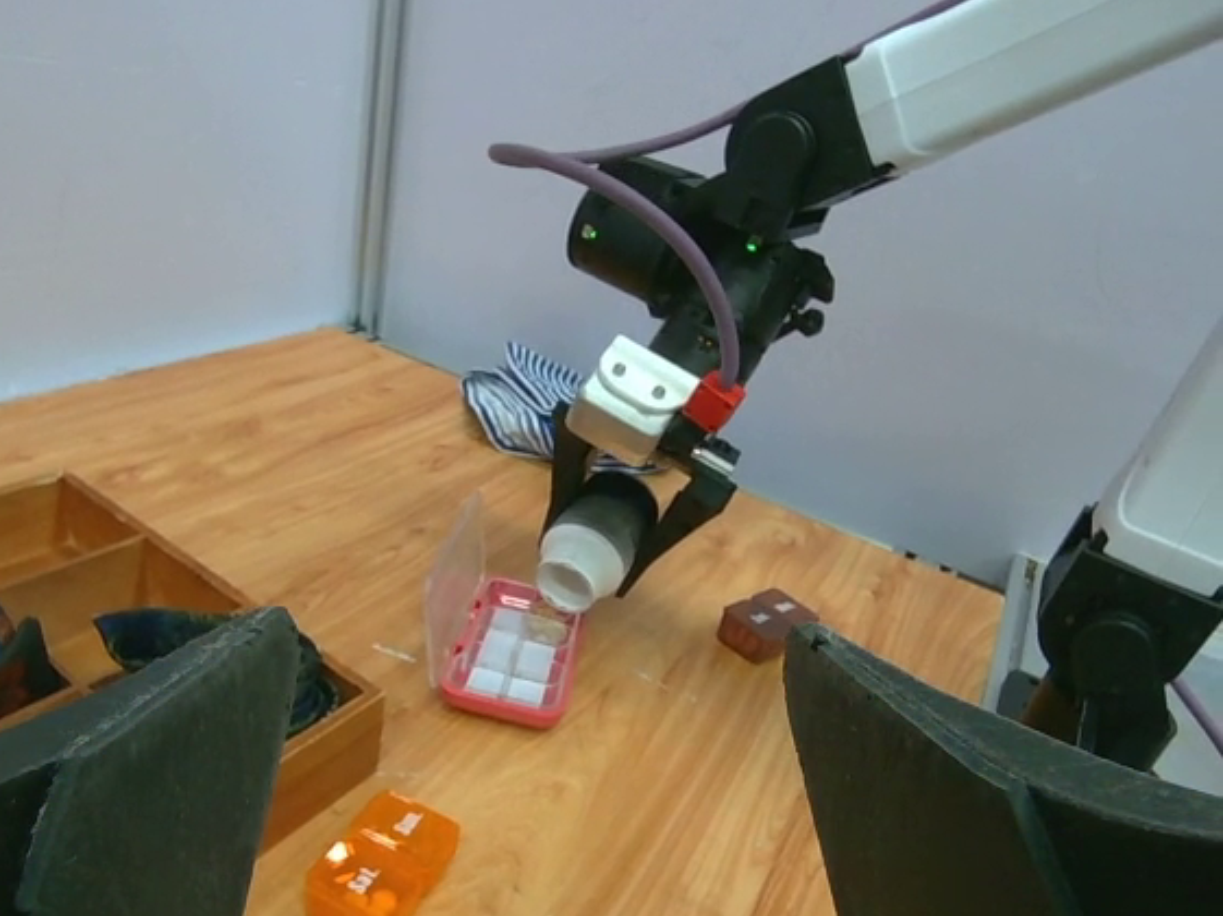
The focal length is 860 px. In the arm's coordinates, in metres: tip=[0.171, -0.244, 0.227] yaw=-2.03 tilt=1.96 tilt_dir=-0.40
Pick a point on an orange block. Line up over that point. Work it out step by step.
Orange block: pixel (382, 869)
Spot straight below the gripper: below the picture
Error right in the picture ≈ -0.032 m
Error up in the picture ≈ 0.105 m
Picture right, in the arm's axes = (cos(yaw), sin(yaw)) = (cos(-2.03), sin(-2.03)) = (-0.443, -0.896)
Picture up, in the arm's axes = (-sin(yaw), cos(yaw)) = (0.896, -0.443)
Move = error right × picture right + error up × picture up = -0.032 × (-0.443, -0.896) + 0.105 × (0.896, -0.443) = (0.108, -0.018) m
New position = tip + move = (0.171, -0.244) + (0.108, -0.018) = (0.279, -0.262) m
Distance to move = √(0.108² + (-0.018)²) = 0.109 m
Lined up before the move (within 0.02 m)? 0.109 ≥ 0.02, so no
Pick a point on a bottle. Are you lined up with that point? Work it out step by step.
Bottle: pixel (591, 557)
Spot straight below the gripper: below the picture
Error right in the picture ≈ 0.046 m
Error up in the picture ≈ 0.277 m
Picture right, in the arm's axes = (cos(yaw), sin(yaw)) = (cos(-2.03), sin(-2.03)) = (-0.443, -0.896)
Picture up, in the arm's axes = (-sin(yaw), cos(yaw)) = (0.896, -0.443)
Move = error right × picture right + error up × picture up = 0.046 × (-0.443, -0.896) + 0.277 × (0.896, -0.443) = (0.228, -0.164) m
New position = tip + move = (0.171, -0.244) + (0.228, -0.164) = (0.399, -0.408) m
Distance to move = √(0.228² + (-0.164)²) = 0.281 m
Lined up (within 0.02 m)? 0.281 ≥ 0.02, so no
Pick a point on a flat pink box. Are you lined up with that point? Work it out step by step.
Flat pink box: pixel (509, 657)
Spot straight below the gripper: below the picture
Error right in the picture ≈ 0.011 m
Error up in the picture ≈ 0.269 m
Picture right, in the arm's axes = (cos(yaw), sin(yaw)) = (cos(-2.03), sin(-2.03)) = (-0.443, -0.896)
Picture up, in the arm's axes = (-sin(yaw), cos(yaw)) = (0.896, -0.443)
Move = error right × picture right + error up × picture up = 0.011 × (-0.443, -0.896) + 0.269 × (0.896, -0.443) = (0.236, -0.129) m
New position = tip + move = (0.171, -0.244) + (0.236, -0.129) = (0.407, -0.373) m
Distance to move = √(0.236² + (-0.129)²) = 0.269 m
Lined up (within 0.02 m)? 0.269 ≥ 0.02, so no
